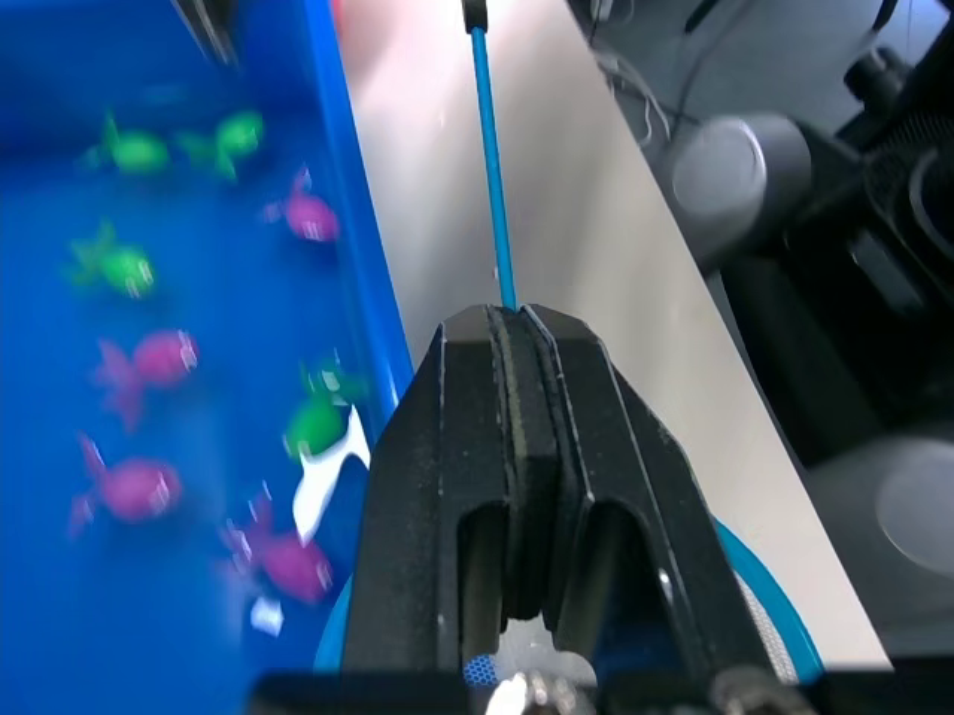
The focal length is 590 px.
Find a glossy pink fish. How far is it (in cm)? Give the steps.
Pixel: (295, 566)
Opposite edges: (248, 528), (319, 599)
Span in pixels = √((319 − 248)² + (599 − 528)²) = 100 px
Physical span ≈ 3.5 cm
Depth = focal length × physical span ÷ span in pixels = 590 × 3.5 ÷ 100 = 20.6 cm
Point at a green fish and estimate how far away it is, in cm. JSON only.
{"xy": [124, 267], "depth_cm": 22.8}
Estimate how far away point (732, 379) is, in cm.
25.8
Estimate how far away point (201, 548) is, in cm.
19.8
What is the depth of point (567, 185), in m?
0.301
